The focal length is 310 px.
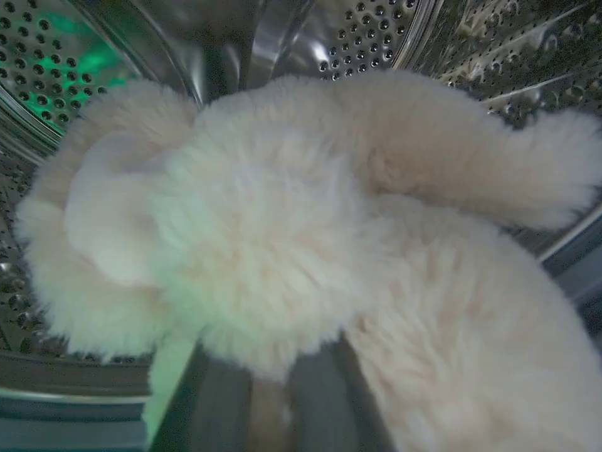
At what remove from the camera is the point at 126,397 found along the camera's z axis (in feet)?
0.445

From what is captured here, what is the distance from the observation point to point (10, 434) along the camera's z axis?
10.1cm

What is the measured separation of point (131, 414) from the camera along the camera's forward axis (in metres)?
0.133

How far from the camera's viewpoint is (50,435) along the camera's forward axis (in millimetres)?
110

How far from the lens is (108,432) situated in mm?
123

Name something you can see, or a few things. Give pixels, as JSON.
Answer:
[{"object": "fluffy beige plush toy", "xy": [283, 239]}]
